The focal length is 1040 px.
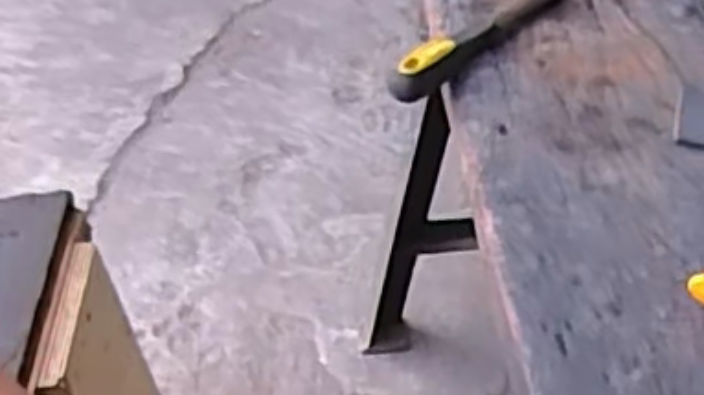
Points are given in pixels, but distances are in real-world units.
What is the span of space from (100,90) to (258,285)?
0.463 metres

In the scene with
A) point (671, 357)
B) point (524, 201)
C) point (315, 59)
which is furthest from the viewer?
point (315, 59)

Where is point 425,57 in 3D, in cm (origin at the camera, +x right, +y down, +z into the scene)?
(5.1, -9.7, 75.1)

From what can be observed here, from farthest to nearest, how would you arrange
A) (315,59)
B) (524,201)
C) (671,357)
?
1. (315,59)
2. (524,201)
3. (671,357)

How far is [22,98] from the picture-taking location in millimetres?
1486

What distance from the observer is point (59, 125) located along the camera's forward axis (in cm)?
143.5

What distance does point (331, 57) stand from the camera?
151.9cm

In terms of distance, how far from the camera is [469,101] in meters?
0.746

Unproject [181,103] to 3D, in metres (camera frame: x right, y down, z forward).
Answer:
(-0.239, -0.129, 1.470)

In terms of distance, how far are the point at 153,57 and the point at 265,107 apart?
209mm

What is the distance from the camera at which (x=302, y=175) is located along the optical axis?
4.430 feet

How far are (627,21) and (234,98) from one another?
748 mm

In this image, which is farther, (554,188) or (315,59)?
(315,59)

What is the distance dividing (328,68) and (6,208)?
2.445 ft

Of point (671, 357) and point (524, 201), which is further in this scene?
point (524, 201)

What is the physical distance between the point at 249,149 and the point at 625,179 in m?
0.777

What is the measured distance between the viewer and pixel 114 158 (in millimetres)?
1384

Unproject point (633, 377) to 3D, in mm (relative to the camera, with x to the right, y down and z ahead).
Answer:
(150, 96, 555)

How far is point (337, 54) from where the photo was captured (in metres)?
1.521

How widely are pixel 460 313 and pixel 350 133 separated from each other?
0.363m

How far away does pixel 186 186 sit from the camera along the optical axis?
1.345 m

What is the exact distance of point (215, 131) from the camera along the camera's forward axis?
4.686 ft
